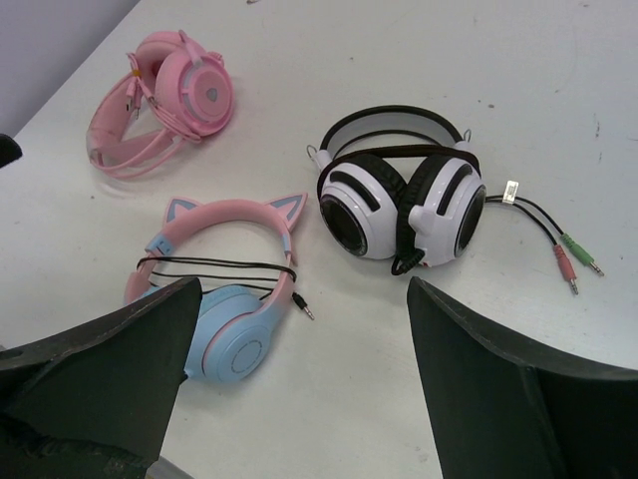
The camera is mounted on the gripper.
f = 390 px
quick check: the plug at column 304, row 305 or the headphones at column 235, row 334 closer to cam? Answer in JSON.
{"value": "headphones"}
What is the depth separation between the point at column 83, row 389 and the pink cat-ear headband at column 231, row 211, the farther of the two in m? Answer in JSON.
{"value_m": 0.368}
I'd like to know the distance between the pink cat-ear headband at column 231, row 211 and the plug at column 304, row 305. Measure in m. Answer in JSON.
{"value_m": 0.143}
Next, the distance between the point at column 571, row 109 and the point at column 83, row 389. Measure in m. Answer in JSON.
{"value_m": 0.511}
